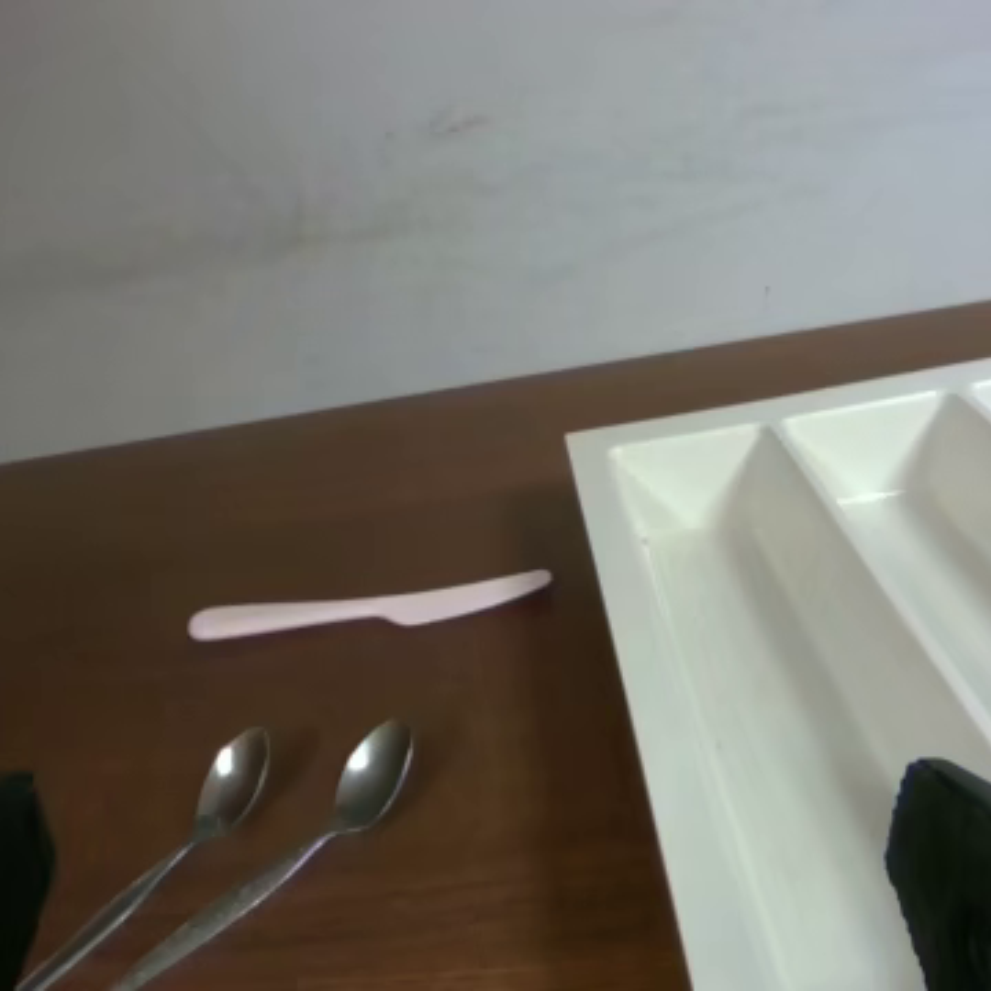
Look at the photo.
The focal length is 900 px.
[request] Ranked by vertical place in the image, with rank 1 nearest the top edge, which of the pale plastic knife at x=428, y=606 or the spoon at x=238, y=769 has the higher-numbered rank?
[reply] the spoon
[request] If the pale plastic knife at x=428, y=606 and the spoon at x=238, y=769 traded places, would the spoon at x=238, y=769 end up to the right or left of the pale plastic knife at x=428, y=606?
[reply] right
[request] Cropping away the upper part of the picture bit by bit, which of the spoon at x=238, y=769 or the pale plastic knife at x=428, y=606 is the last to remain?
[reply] the spoon
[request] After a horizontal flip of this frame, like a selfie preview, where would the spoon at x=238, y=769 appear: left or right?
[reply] right
